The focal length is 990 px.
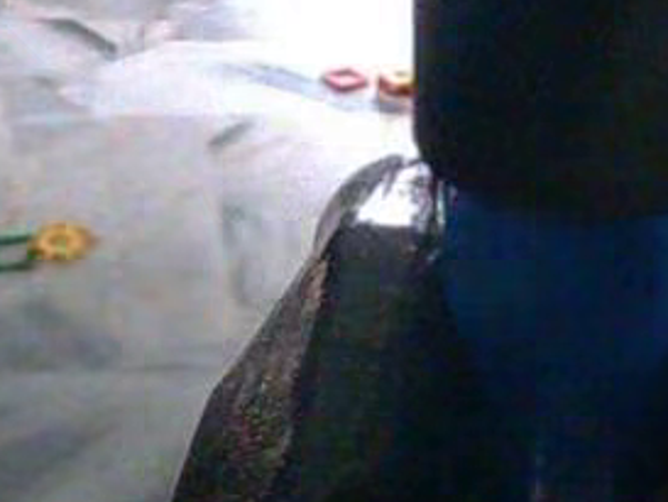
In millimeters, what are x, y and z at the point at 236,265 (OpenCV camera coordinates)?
(-128, 17, 1390)

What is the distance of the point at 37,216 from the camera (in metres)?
1.47

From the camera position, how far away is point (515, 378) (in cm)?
7.0

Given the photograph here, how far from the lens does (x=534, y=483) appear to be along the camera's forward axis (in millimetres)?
76

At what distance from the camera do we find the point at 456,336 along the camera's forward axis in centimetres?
7.0

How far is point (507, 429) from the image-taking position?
7.3 centimetres

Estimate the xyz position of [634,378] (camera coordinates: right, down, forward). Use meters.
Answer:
(0.021, 0.009, 0.069)

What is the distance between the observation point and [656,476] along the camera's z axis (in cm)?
7.5

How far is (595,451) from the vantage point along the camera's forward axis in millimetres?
73

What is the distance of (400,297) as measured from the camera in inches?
2.77

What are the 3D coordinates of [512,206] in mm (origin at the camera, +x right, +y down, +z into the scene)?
(11, -3, 63)

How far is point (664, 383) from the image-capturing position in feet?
0.23

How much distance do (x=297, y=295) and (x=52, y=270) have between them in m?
1.34
